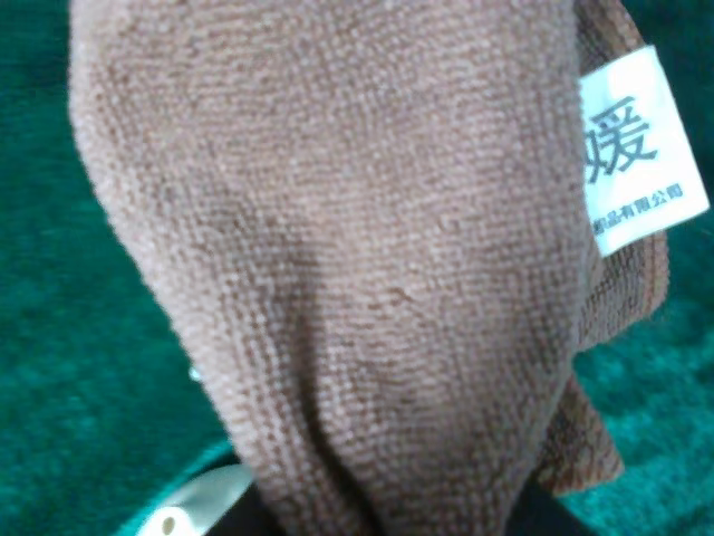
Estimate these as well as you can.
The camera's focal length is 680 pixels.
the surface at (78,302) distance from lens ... 10 inches
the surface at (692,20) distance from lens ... 9 inches
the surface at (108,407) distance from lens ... 11 inches
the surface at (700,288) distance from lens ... 11 inches
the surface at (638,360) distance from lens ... 11 inches
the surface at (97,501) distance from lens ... 11 inches
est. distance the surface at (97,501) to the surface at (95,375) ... 2 inches
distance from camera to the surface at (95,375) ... 10 inches
